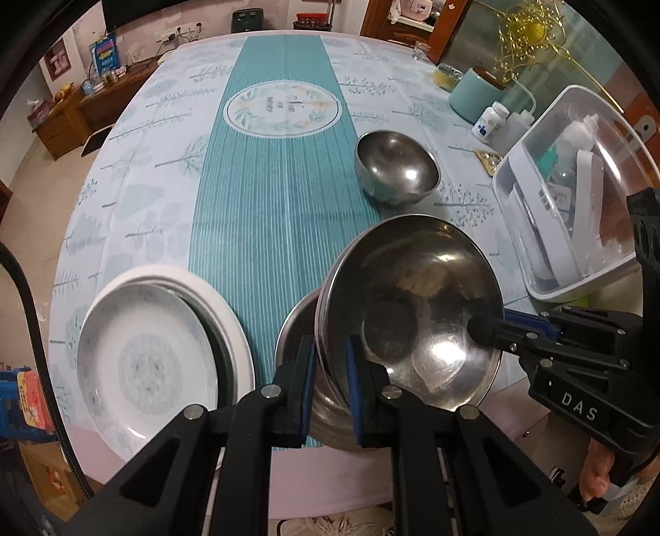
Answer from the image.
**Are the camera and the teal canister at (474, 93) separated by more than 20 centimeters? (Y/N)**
Y

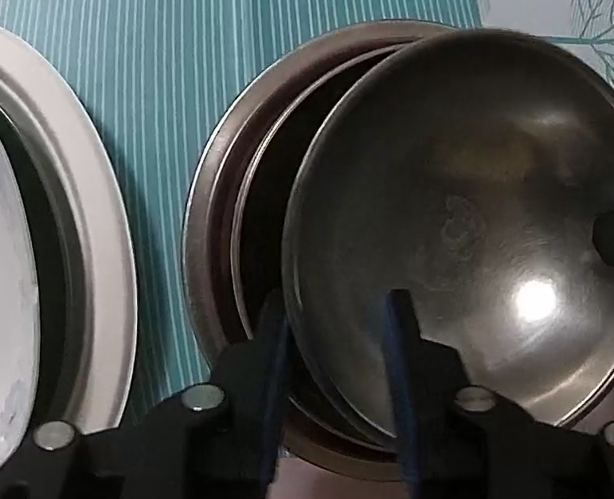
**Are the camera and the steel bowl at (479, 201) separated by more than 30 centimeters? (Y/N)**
N

